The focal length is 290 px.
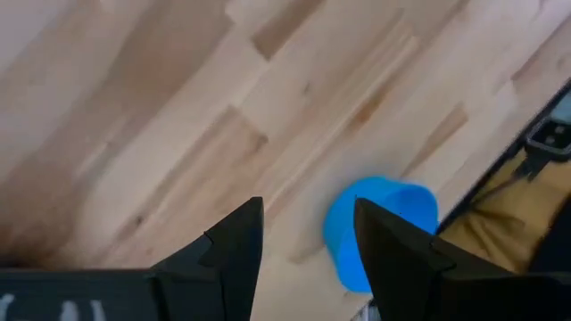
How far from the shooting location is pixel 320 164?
26.3 centimetres

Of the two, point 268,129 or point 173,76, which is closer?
point 173,76

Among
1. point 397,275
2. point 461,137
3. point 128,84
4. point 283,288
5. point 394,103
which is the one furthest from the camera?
point 461,137

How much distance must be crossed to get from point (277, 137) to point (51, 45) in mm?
150

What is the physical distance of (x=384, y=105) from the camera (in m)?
0.270

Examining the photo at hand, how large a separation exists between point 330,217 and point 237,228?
0.701 feet

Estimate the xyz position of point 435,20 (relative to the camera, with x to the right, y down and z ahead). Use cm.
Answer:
(13.4, -12.9, 26.0)

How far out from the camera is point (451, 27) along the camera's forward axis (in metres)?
0.270

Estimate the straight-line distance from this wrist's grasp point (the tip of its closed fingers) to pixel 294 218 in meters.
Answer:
0.167

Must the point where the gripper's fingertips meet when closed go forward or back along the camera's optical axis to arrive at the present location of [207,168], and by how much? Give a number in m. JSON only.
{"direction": "forward", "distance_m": 0.109}

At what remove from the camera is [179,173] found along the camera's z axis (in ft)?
0.692

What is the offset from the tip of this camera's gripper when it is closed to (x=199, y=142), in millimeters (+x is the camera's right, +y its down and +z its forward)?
(-74, -34, 99)

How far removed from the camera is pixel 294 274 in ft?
0.988

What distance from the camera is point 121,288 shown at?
3.4 centimetres

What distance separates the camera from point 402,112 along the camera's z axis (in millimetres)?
283

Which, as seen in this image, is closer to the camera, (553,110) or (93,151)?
(93,151)

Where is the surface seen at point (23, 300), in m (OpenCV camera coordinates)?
(-0.032, 0.017, 0.035)

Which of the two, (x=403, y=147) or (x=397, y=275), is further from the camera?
(x=403, y=147)

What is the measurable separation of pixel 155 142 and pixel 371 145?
0.191 m

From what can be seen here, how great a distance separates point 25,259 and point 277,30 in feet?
0.749

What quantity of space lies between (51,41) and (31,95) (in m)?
0.032

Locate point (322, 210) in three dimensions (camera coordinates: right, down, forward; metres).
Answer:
(0.034, 0.047, 0.285)

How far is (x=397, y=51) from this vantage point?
254mm

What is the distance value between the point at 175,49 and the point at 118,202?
111 mm

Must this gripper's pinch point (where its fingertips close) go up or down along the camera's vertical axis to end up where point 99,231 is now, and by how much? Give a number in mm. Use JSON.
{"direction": "down", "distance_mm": 29}

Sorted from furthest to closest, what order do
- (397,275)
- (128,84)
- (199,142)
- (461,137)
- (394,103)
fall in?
(461,137), (394,103), (199,142), (128,84), (397,275)

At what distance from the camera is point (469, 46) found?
11.38 inches
